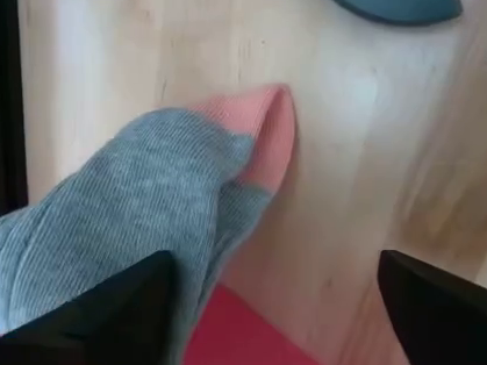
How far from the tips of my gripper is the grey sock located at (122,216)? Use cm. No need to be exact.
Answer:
5 centimetres.
